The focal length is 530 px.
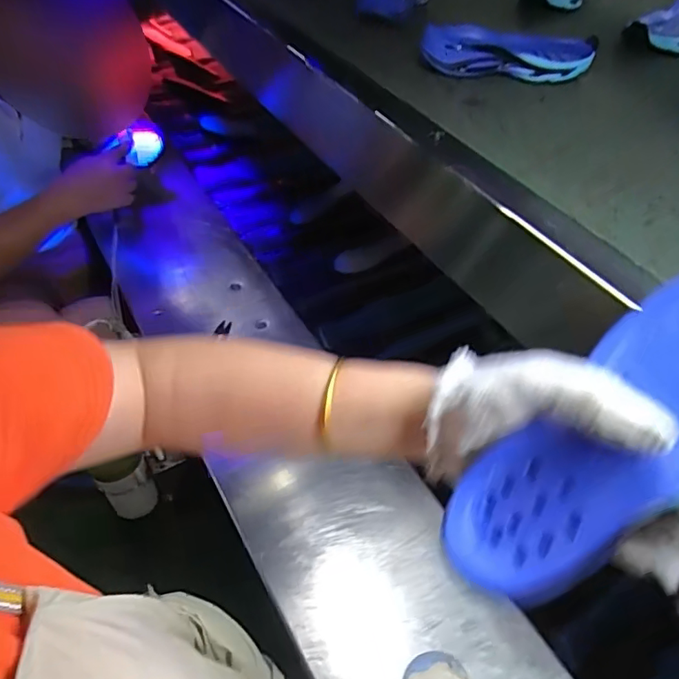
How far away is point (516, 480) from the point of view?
268mm

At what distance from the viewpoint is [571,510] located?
0.250m

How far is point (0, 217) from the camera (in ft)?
2.737

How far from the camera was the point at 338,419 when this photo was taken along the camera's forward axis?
0.319 metres

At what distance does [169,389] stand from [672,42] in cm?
75.7

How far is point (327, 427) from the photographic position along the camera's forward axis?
1.054 feet

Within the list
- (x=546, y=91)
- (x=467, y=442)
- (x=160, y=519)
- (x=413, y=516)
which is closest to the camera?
(x=467, y=442)

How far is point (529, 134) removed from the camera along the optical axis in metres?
0.491

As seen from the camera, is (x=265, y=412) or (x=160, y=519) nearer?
(x=265, y=412)

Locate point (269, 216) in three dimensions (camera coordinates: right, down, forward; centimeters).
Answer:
(-15.2, -26.5, 115.6)

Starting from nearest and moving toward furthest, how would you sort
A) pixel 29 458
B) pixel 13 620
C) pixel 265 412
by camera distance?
pixel 13 620, pixel 29 458, pixel 265 412

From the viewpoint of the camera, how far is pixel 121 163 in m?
0.923

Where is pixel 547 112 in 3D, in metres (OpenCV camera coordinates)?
(0.211, -0.230, 0.535)

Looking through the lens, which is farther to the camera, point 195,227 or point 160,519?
point 195,227

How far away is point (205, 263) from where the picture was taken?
3.365ft

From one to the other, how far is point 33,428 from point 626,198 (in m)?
0.447

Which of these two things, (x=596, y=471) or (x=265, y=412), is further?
(x=265, y=412)

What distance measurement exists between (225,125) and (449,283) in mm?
728

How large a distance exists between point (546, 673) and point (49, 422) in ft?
1.887

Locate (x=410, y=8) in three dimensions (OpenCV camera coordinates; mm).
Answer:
(96, -445, 717)

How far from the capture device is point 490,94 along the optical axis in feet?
1.861

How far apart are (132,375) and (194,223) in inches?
30.57

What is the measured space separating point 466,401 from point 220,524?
2.267 feet
